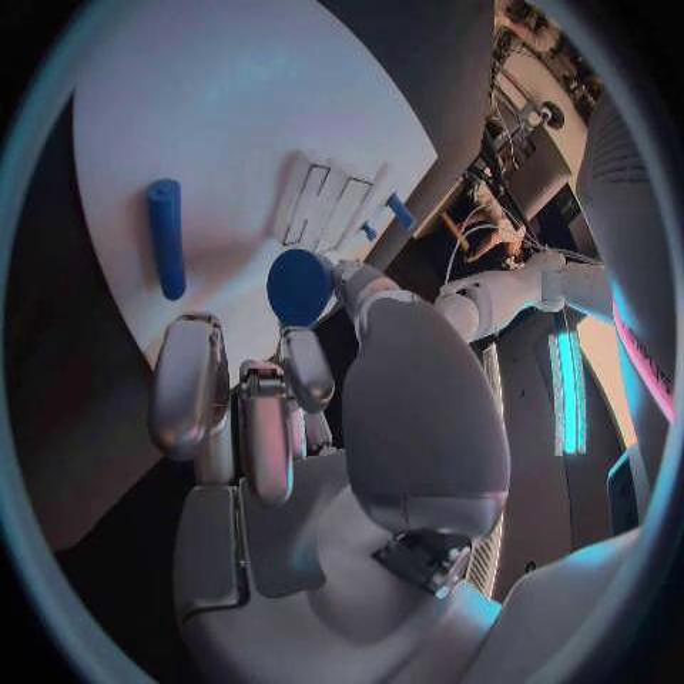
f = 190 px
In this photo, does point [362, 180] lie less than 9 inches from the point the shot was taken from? yes
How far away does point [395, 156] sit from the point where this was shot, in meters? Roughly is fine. 0.16
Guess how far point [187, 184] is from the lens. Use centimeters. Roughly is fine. 6
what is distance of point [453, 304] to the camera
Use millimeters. 322
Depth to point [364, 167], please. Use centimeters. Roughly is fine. 14
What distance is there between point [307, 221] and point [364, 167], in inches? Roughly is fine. 3
